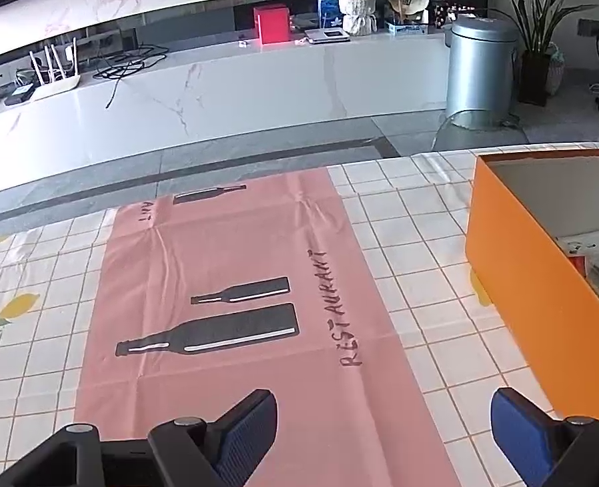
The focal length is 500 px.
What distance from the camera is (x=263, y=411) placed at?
125 millimetres

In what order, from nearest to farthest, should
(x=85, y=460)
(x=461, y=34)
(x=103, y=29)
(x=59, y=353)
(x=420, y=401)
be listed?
(x=85, y=460) → (x=420, y=401) → (x=59, y=353) → (x=461, y=34) → (x=103, y=29)

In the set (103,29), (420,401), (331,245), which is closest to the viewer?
(420,401)

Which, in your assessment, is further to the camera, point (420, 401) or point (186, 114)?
point (186, 114)

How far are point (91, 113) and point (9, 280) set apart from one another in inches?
51.21

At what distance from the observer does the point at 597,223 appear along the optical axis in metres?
0.51

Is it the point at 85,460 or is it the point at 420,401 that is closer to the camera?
the point at 85,460

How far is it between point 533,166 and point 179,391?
0.40 meters

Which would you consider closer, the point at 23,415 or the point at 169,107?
the point at 23,415

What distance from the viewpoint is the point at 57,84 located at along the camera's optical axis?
5.557ft

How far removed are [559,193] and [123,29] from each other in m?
1.85

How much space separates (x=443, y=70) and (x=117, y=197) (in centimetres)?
130.5

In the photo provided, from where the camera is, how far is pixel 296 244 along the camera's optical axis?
55.4cm

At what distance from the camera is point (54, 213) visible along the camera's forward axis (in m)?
1.54

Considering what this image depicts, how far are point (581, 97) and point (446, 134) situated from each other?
92.2cm

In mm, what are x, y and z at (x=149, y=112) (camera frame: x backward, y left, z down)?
(-1735, 563, -481)

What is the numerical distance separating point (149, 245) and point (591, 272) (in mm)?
497

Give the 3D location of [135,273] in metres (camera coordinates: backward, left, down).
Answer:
(-0.540, 0.186, 0.031)

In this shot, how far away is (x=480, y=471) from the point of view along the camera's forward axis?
31.0cm

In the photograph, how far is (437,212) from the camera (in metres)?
0.58

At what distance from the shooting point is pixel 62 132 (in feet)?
5.55

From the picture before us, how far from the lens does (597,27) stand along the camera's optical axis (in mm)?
2049

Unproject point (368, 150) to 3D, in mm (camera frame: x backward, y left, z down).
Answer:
(-1664, -229, -318)
